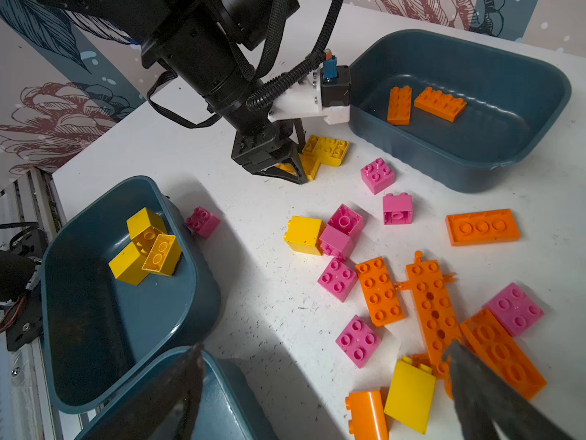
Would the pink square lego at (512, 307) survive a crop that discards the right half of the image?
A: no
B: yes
A
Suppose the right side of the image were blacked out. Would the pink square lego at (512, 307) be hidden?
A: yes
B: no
A
